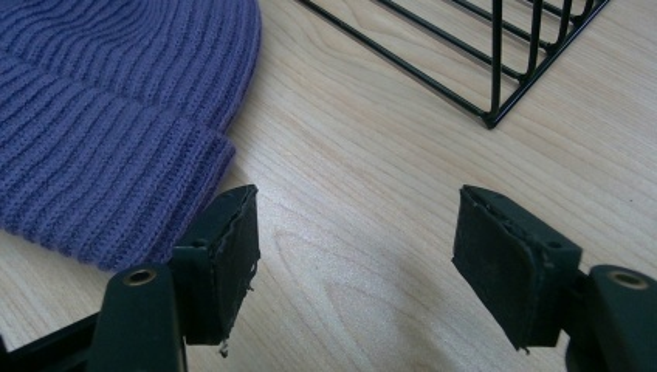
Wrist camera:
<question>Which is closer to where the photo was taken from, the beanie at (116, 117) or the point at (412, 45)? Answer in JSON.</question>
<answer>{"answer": "beanie at (116, 117)"}</answer>
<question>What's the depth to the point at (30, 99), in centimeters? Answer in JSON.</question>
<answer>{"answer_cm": 11.3}</answer>
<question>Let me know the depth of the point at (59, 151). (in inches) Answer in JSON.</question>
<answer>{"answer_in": 3.9}</answer>
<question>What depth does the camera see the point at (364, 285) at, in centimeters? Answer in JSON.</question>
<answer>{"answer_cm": 12.6}</answer>
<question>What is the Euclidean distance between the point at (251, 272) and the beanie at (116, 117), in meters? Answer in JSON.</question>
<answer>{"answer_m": 0.064}</answer>
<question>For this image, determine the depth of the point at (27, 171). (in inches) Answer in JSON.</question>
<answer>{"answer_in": 3.8}</answer>
